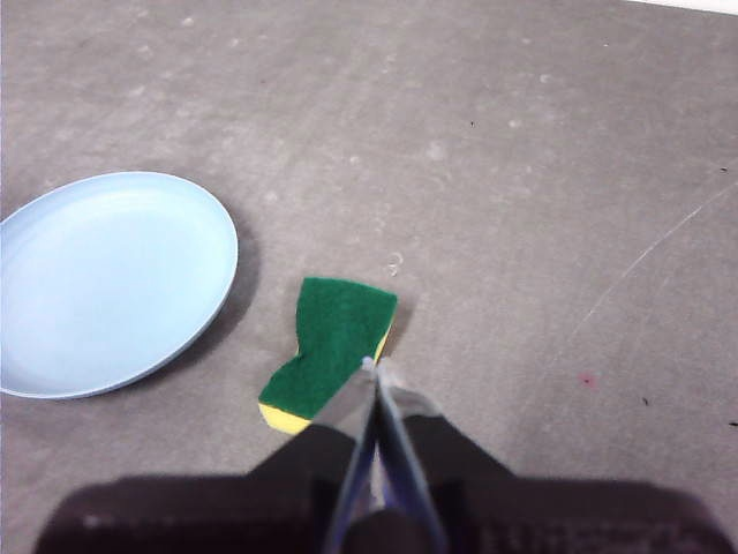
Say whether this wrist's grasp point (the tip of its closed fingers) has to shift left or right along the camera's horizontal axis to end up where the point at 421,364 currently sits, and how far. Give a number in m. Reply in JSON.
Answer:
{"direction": "right", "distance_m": 0.030}

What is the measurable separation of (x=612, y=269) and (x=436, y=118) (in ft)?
0.730

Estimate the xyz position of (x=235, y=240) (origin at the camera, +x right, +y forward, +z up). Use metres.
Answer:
(-0.106, 0.386, 0.026)

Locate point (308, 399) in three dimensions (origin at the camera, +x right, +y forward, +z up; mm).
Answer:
(-41, 308, -74)

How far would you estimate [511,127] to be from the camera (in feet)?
1.635

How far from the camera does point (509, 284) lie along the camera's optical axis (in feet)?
1.287

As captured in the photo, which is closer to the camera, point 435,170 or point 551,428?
point 551,428

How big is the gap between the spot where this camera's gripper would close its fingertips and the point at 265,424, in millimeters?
222

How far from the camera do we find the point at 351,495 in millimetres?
89

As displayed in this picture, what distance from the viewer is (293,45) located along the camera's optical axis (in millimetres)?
590

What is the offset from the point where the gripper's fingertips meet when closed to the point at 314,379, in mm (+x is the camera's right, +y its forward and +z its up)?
(-39, 183, -37)

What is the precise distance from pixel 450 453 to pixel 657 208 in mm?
419

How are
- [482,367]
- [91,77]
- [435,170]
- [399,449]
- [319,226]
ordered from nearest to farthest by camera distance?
[399,449] → [482,367] → [319,226] → [435,170] → [91,77]

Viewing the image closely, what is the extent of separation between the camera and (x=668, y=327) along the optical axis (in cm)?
36.8

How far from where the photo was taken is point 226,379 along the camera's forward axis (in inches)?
13.84

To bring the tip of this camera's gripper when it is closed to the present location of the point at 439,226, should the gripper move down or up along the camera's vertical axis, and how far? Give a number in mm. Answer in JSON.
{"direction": "up", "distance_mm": 66}

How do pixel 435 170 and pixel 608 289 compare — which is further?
pixel 435 170

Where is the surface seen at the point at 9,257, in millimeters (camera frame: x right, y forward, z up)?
(-281, 398, 13)

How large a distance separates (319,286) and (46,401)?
0.195 m

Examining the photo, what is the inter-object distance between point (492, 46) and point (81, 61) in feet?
1.498

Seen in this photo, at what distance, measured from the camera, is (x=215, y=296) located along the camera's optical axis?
0.376 m

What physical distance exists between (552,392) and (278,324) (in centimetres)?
19.4

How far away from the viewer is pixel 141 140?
498 millimetres

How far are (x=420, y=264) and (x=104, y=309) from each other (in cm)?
23.4

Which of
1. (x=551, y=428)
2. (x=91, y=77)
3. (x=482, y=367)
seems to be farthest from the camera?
(x=91, y=77)

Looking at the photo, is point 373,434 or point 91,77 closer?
point 373,434

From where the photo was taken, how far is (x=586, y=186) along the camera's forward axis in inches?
17.75
